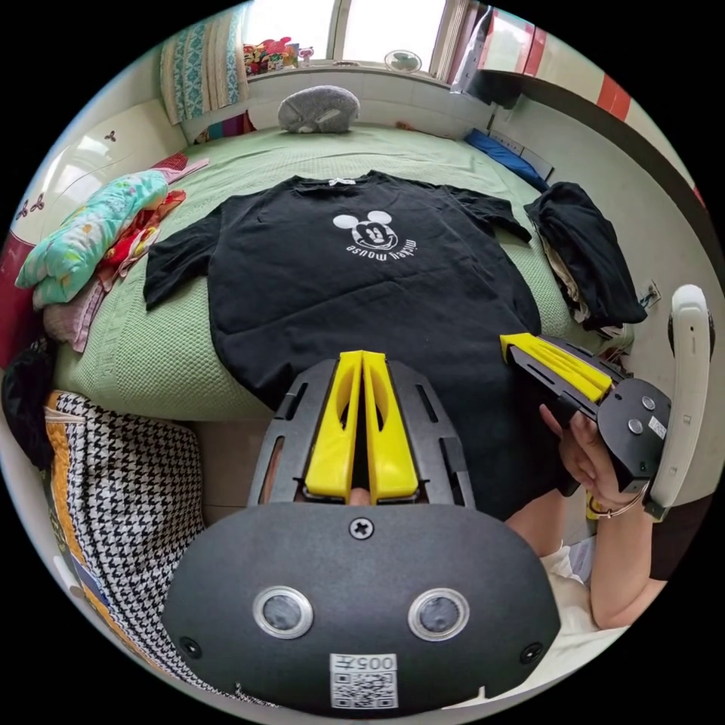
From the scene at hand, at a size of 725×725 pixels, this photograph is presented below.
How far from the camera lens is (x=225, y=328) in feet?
0.987

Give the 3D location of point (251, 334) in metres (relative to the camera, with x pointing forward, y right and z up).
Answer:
(0.308, -0.179, 0.051)

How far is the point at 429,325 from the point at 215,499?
0.987 metres

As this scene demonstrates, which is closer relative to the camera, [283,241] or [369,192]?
[283,241]

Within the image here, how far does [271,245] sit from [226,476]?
83.2 centimetres

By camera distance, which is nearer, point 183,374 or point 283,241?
point 183,374

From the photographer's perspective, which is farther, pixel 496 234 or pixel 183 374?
pixel 496 234

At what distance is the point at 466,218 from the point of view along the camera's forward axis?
17.41 inches

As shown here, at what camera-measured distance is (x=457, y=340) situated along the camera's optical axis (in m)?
0.319

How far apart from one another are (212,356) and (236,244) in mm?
239

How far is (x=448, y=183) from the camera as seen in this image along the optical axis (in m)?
0.528

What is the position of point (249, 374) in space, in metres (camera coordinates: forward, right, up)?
(0.290, -0.172, -0.011)

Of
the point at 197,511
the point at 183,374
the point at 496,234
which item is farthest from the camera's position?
the point at 197,511

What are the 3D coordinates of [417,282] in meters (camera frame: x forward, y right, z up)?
(0.354, 0.094, 0.149)

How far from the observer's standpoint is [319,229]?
15.06 inches

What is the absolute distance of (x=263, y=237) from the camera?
35.8cm

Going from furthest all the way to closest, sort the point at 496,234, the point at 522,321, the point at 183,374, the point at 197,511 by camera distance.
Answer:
the point at 197,511
the point at 496,234
the point at 522,321
the point at 183,374

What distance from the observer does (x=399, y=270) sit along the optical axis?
360 mm

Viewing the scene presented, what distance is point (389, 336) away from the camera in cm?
32.4

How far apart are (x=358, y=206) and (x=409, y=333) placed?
356 mm

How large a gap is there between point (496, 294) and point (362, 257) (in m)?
0.276

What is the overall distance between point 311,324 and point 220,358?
15.8 cm

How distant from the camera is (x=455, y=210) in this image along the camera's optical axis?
1.486 ft
